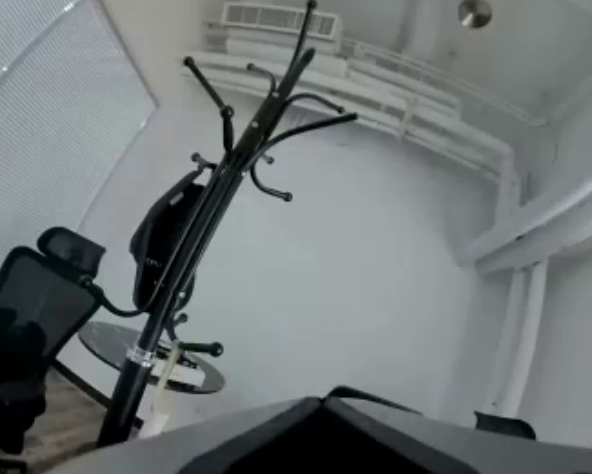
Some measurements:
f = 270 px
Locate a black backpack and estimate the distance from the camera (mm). x=164, y=251, 450 millimeters
